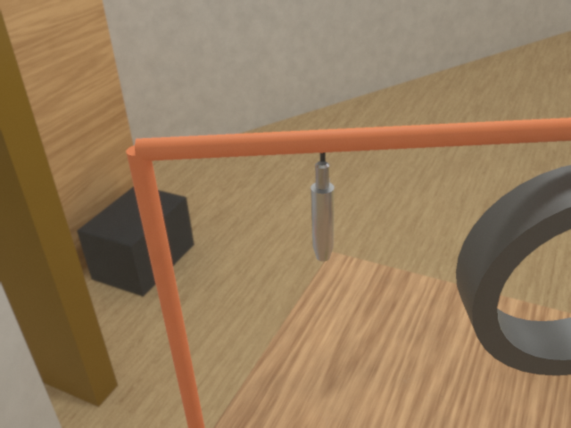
Distance from camera: which is greater, point [300, 168] or the plug at [322, 212]?

point [300, 168]

What's the distance to point [242, 201] from the camera position, in metres?

about 2.5 m

Which object, point [353, 51] or point [124, 185], has more distance to the camera?

point [353, 51]

